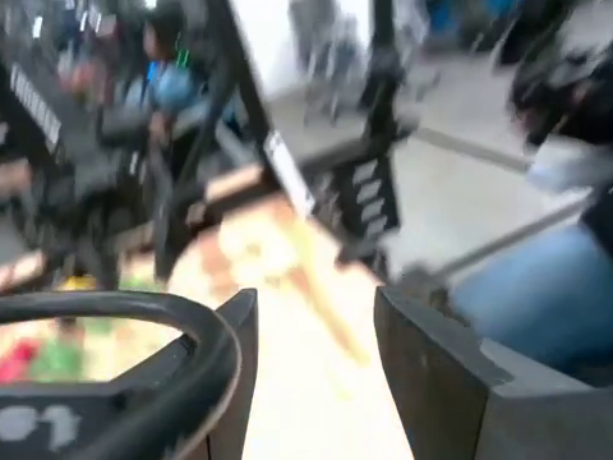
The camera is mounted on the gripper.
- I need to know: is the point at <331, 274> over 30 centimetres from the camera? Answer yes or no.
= Yes
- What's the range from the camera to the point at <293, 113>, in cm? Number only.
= 419.3
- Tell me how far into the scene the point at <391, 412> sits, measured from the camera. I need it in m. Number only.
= 0.359
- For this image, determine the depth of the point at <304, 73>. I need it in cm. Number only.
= 436.4
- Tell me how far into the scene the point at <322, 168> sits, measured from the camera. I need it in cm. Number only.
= 81.2
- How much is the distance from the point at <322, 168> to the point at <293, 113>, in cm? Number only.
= 354.8
